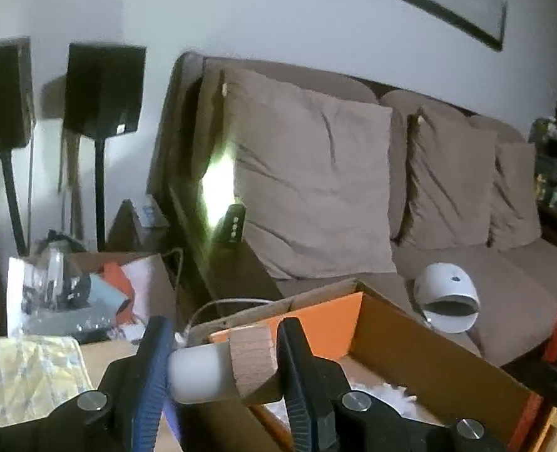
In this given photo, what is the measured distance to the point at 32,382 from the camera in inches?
11.91

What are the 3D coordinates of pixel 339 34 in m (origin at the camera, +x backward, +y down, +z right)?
(-1.218, -0.662, 0.230)

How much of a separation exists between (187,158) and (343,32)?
0.715m

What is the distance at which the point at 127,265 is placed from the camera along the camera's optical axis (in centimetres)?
78.4

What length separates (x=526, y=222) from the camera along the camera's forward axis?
157.4 centimetres

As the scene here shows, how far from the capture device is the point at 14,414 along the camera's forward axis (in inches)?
10.37

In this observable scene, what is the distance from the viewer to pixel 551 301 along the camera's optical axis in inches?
45.50

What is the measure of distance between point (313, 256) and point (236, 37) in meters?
0.682

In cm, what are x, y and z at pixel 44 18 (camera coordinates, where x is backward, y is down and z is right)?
(-77.1, -55.8, -59.2)

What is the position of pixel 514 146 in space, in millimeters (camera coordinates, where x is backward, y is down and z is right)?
(-1544, -366, 1121)

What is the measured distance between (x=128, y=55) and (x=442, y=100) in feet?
4.517

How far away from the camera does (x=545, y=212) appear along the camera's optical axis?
68.51 inches

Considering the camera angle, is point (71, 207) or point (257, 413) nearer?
point (257, 413)

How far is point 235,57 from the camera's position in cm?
108.8

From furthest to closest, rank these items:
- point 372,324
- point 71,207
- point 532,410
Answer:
point 71,207 > point 372,324 > point 532,410

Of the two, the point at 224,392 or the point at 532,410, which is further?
the point at 532,410

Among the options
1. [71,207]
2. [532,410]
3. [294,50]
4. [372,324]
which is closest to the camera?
[532,410]

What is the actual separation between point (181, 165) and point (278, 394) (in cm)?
101.5

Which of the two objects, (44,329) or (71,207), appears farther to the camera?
(71,207)

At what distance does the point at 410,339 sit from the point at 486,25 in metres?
1.848

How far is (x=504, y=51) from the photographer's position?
172.3 centimetres

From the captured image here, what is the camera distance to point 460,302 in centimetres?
91.4

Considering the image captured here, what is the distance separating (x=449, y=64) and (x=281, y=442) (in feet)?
5.742
